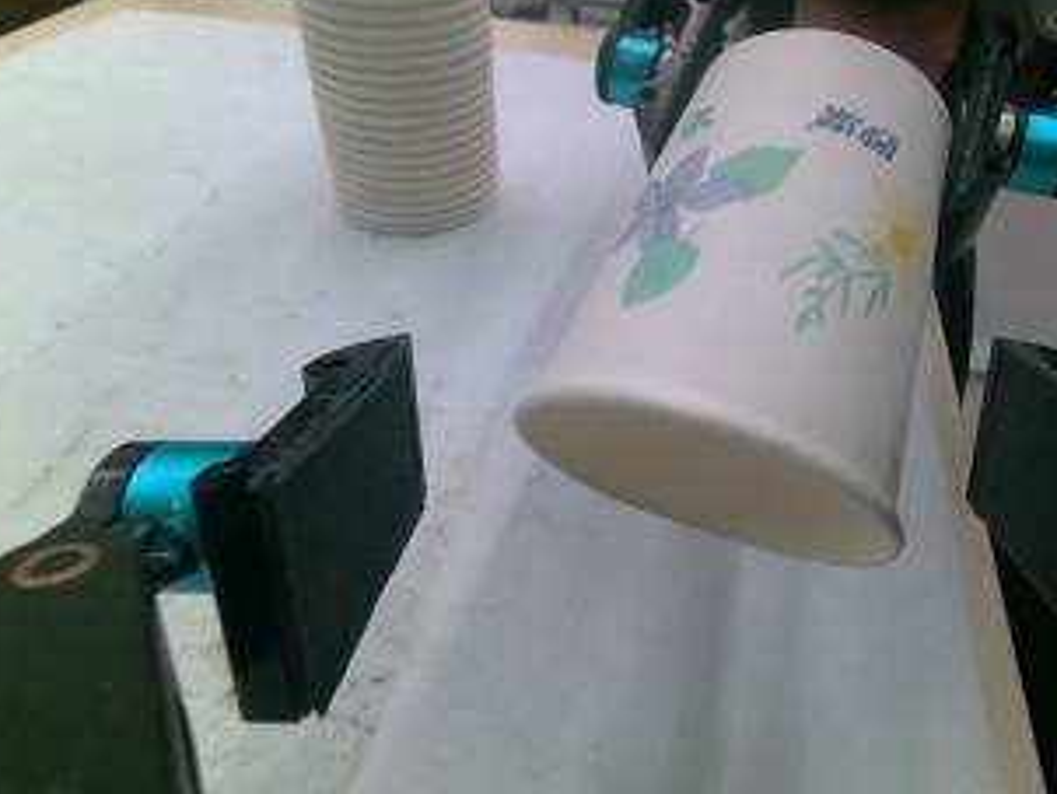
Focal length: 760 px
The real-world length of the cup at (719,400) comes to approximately 9.0 cm.
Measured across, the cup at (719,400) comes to 5.3 cm.
